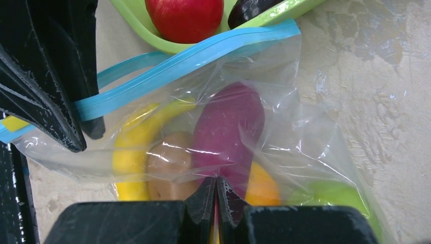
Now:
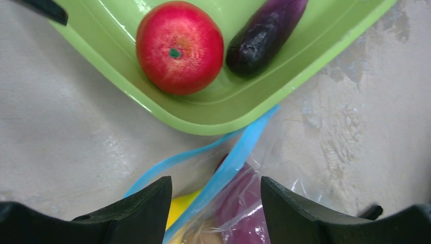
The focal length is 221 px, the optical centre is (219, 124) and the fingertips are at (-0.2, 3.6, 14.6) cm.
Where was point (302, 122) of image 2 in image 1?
[315, 101]
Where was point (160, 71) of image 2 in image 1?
[153, 2]
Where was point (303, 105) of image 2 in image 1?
[317, 82]
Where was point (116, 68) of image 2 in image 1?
out of view
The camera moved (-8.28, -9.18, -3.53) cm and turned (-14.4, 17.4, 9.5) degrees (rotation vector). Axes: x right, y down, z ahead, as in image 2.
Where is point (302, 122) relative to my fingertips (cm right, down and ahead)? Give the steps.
In image 1: (315, 101)
Lens distortion: small
Without the rotation = (315, 101) rotated by (14.4, -17.4, -9.5) degrees = (237, 36)
Shift in y = 36 - 122 = -86 px
Pixels from centre = 36 - 124 = -88 px
Depth = (focal length * move down - pixels from centre * move ahead) / shift = (221 * (-9.18) - (-88) * (-3.53)) / (-86) = (-2028.78 - 310.64) / (-86) = -2339.42 / (-86) = 27.2 cm
Right of the camera = (x - centre x) * depth / focal length = (302 - 219) * 27.2 / 221 = 10.2 cm
Down from the camera = (y - centre y) * depth / focal length = (122 - 124) * 27.2 / 221 = -0.2 cm
From the fingertips = (right, down, depth) - fingertips = (10.2, -0.2, 27.2) - (-0.2, 3.6, 14.6) = (10.4, -3.8, 12.6) cm
Would the fingertips close on that exact spot? no
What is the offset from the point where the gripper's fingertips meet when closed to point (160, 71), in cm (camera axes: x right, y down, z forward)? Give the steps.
In image 1: (153, 2)
Lens distortion: small
Without the rotation = (153, 2) rotated by (14.4, -17.4, -9.5) degrees = (7, -95)
Shift in y = -95 - 71 = -166 px
Pixels from centre = -95 - 124 = -219 px
Depth = (focal length * move down - pixels from centre * move ahead) / shift = (221 * (-9.18) - (-219) * (-3.53)) / (-166) = (-2028.78 - 773.07) / (-166) = -2801.85 / (-166) = 16.9 cm
Right of the camera = (x - centre x) * depth / focal length = (160 - 219) * 16.9 / 221 = -4.5 cm
Down from the camera = (y - centre y) * depth / focal length = (71 - 124) * 16.9 / 221 = -4.1 cm
From the fingertips = (right, down, depth) - fingertips = (-4.5, -4.1, 16.9) - (-0.2, 3.6, 14.6) = (-4.3, -7.7, 2.3) cm
Would the fingertips close on that exact spot? no
